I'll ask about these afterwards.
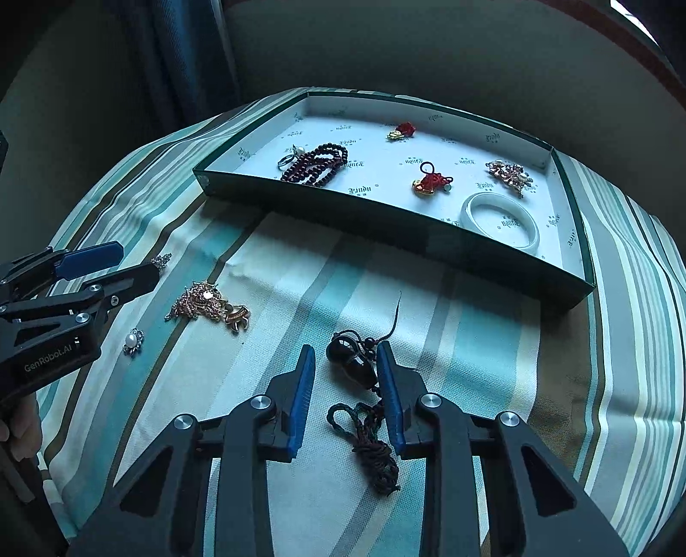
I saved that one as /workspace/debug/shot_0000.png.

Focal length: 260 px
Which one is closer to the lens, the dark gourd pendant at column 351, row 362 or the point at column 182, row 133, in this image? dark gourd pendant at column 351, row 362
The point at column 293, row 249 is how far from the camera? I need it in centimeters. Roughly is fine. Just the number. 18
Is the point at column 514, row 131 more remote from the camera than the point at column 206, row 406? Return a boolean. True
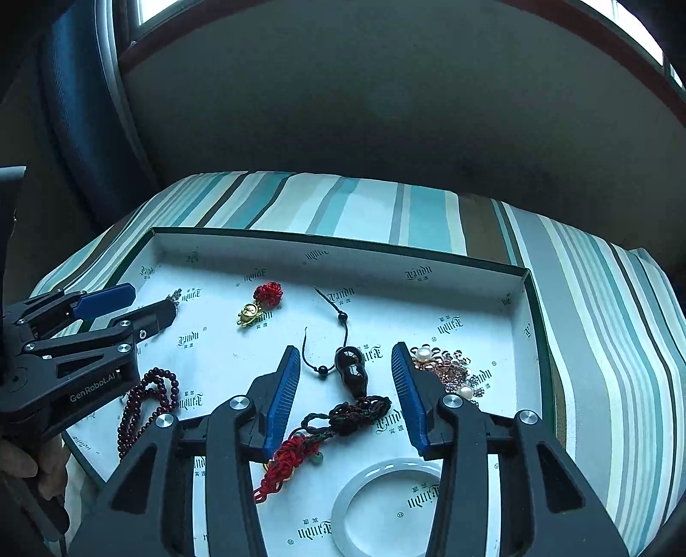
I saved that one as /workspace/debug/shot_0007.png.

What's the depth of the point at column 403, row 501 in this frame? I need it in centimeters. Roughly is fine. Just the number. 10
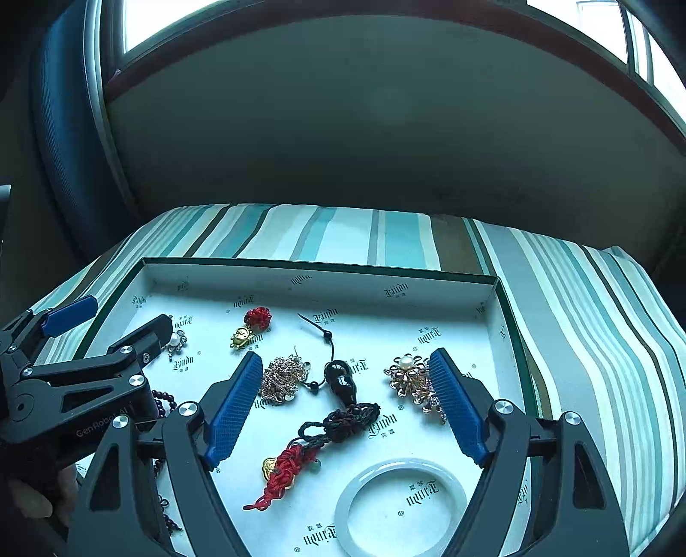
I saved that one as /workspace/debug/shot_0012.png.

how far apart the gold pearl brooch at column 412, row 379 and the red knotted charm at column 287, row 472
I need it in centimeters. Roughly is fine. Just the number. 9
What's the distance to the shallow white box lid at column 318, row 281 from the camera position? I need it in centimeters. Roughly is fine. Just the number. 20
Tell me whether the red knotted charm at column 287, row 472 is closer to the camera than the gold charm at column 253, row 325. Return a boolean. True
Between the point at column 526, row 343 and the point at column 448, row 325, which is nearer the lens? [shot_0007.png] point at column 526, row 343
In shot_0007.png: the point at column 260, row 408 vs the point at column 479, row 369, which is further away point at column 479, row 369
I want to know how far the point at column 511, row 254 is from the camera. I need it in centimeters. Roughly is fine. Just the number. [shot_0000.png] 13
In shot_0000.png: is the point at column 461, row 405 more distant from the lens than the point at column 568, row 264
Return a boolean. False
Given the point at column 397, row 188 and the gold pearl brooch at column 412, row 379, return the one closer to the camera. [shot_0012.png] gold pearl brooch at column 412, row 379
